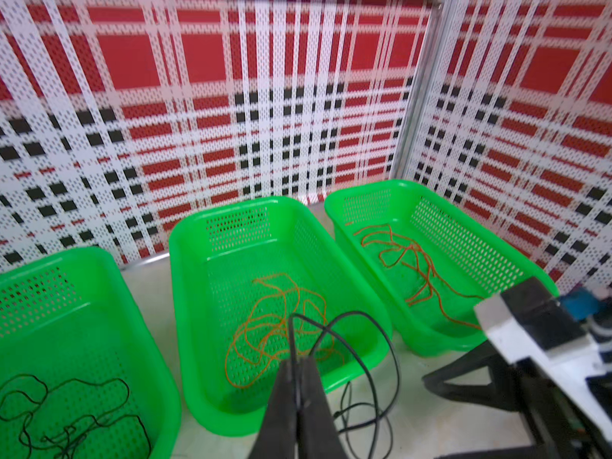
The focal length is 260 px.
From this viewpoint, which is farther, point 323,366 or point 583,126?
point 583,126

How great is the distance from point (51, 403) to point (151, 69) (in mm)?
477

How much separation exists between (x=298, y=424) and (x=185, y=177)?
1.828ft

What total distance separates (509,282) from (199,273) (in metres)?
0.570

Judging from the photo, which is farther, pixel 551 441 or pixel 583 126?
pixel 583 126

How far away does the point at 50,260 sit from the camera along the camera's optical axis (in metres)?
0.396

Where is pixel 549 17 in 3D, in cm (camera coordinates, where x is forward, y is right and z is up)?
(49.6, 45.3, 37.0)

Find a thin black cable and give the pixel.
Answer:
(365,318)

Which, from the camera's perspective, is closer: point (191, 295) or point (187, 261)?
point (191, 295)

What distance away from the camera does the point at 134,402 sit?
34.0cm

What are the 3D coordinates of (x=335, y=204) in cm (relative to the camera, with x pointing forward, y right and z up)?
(58.1, 6.5, 5.3)

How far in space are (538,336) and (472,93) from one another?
2.133 ft

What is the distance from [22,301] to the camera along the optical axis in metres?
0.385

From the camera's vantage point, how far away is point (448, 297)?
505 millimetres

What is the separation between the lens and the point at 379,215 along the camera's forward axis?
66.2 cm

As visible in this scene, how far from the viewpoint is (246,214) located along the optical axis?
1.788 ft

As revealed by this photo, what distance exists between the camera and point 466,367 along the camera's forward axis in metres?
0.252

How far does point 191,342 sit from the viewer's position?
0.312 metres
